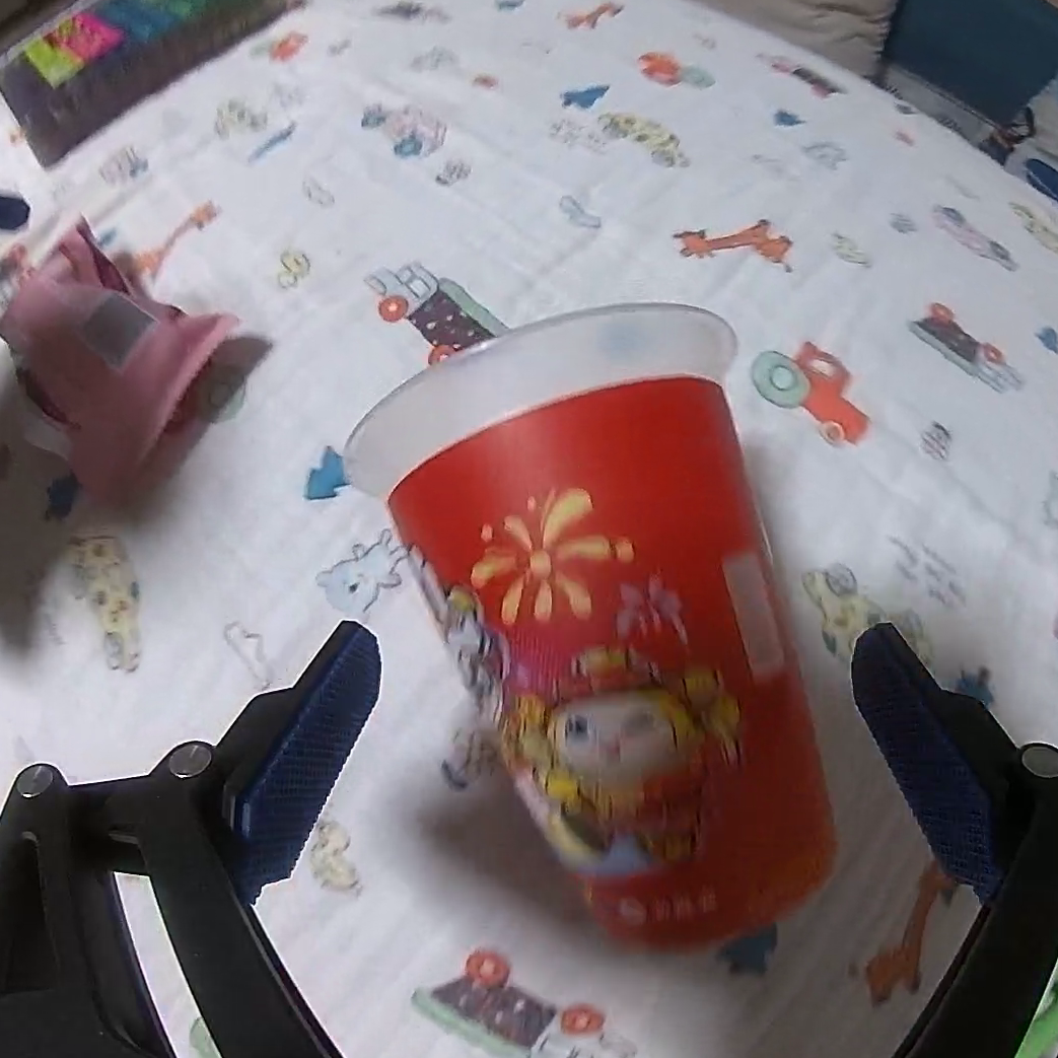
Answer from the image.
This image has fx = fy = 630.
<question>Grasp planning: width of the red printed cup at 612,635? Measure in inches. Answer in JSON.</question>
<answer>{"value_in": 2}</answer>
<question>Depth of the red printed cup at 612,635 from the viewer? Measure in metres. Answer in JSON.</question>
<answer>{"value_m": 0.10}</answer>
